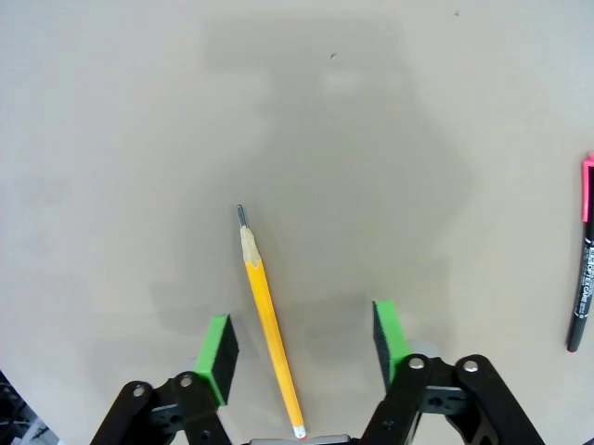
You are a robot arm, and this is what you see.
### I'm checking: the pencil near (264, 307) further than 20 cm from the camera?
nope

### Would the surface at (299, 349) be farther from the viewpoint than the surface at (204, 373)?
yep

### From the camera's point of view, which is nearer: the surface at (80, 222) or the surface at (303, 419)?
the surface at (80, 222)

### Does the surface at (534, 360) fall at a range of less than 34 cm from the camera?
yep

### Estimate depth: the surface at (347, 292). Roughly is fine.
16 cm

